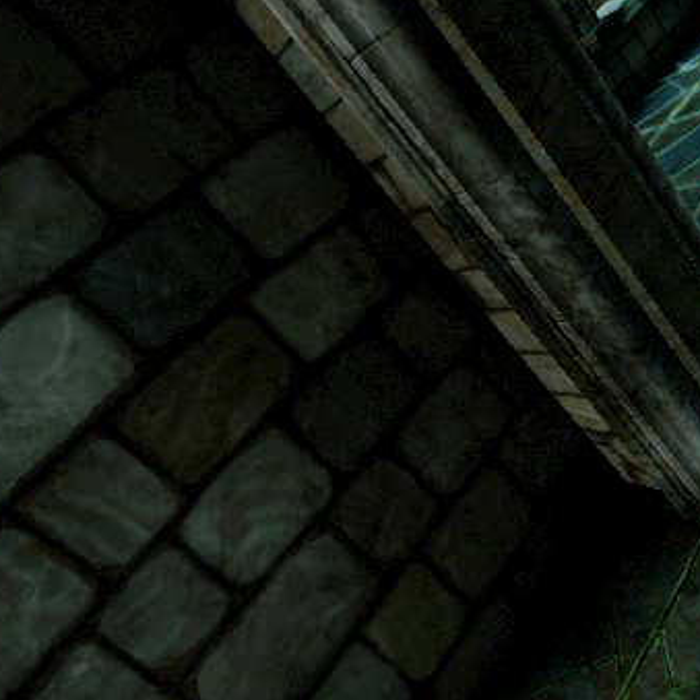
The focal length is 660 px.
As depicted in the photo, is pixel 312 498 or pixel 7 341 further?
pixel 312 498

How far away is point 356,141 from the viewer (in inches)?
88.8

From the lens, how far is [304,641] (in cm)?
231

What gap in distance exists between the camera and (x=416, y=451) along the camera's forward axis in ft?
7.98

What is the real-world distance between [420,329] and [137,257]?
969 mm

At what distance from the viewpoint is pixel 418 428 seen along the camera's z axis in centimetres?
244

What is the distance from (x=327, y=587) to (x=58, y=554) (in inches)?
31.7

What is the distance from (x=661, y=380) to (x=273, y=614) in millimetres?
1451

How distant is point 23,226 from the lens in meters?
1.98

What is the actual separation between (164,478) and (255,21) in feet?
4.77

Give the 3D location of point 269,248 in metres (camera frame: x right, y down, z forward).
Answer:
(-0.25, -0.34, 2.23)

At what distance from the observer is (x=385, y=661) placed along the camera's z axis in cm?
242

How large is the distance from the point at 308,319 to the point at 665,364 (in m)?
1.22

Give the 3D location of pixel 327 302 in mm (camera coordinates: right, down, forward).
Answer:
(-61, -174, 2307)

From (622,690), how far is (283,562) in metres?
1.19

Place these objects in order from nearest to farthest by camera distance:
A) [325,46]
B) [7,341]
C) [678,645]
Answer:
[325,46]
[7,341]
[678,645]

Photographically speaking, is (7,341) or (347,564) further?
(347,564)

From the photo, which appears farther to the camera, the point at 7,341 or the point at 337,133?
the point at 337,133

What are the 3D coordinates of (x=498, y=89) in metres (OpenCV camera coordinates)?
(0.43, -0.75, 1.78)

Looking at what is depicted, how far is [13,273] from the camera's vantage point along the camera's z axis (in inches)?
78.3

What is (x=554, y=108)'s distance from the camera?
1768mm

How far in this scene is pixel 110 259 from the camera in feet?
6.77

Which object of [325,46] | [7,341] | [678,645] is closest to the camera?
[325,46]
